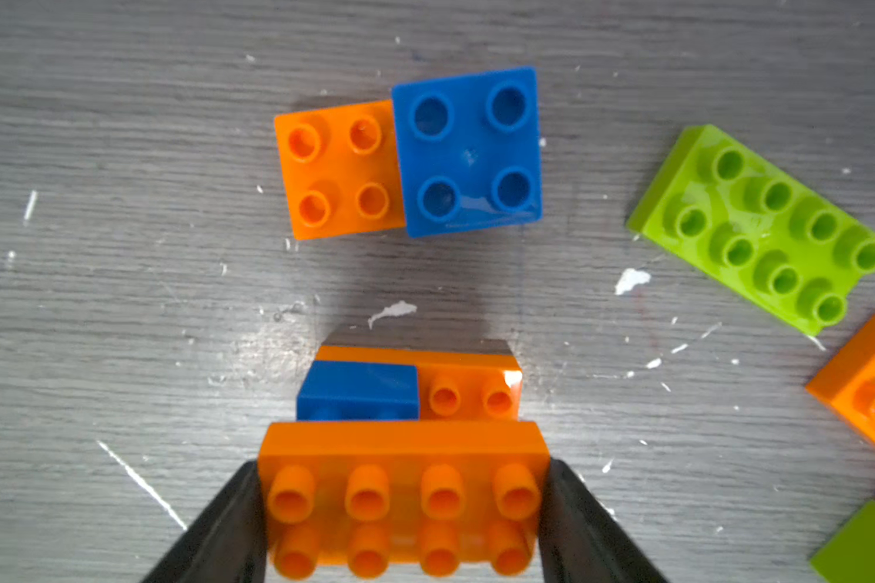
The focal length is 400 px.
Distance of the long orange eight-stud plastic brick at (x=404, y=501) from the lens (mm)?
84 mm.
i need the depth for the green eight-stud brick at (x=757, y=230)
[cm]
10.7 cm.
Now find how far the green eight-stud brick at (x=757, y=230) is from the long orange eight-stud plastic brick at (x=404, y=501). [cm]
11.3 cm.
